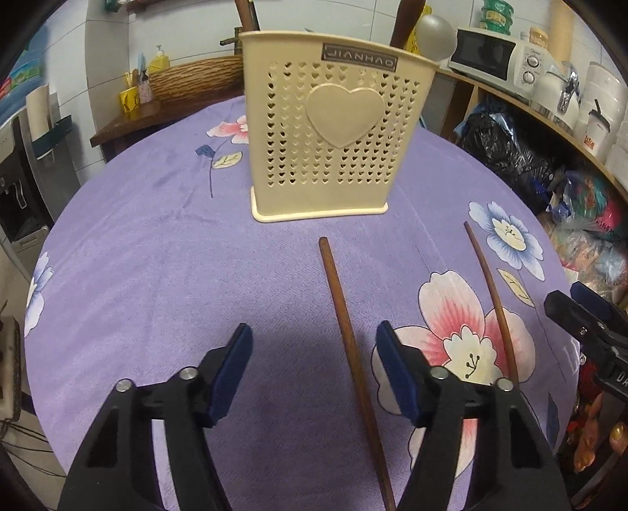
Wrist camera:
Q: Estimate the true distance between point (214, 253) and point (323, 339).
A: Somewhere around 10.6 cm.
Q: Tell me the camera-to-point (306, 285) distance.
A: Point (306, 285) sits about 16.8 cm away.
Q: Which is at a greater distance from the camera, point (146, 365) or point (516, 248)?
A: Point (516, 248) sits farther back.
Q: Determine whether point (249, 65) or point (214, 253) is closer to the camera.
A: Looks like point (249, 65).
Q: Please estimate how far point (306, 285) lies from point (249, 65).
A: It's about 15.1 cm.
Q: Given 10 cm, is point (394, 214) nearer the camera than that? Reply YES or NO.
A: NO
